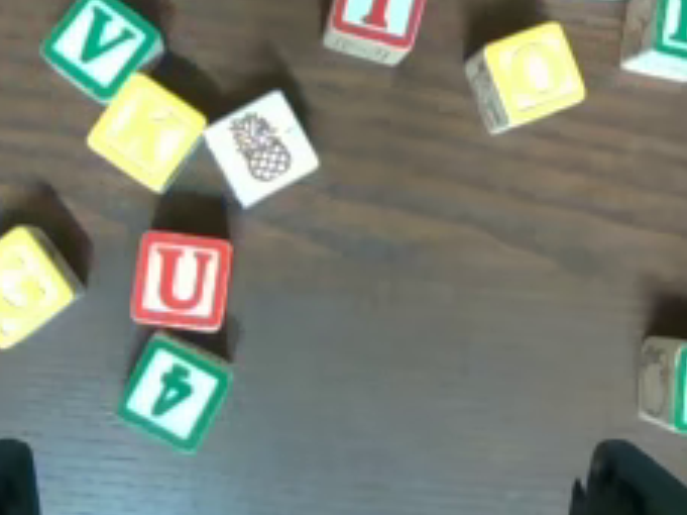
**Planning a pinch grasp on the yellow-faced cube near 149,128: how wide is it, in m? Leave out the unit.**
0.032

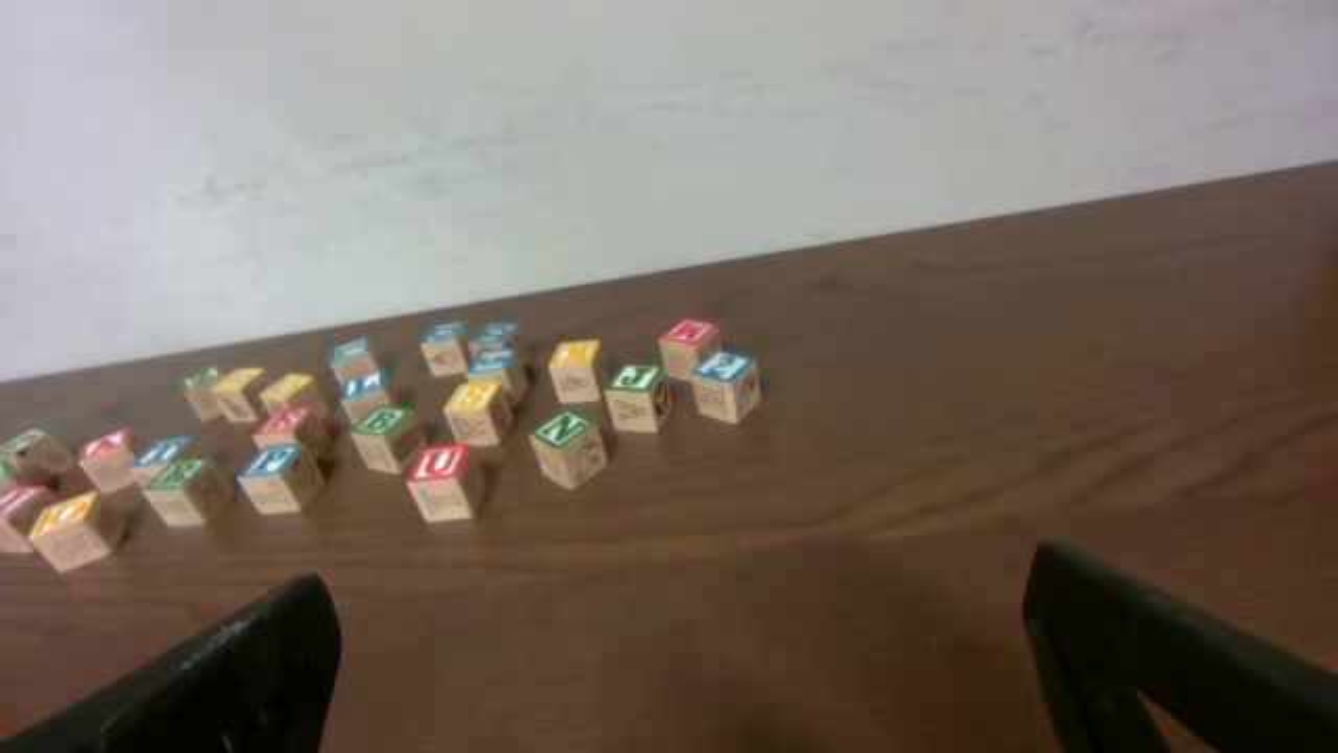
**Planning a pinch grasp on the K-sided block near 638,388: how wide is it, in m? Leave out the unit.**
0.038

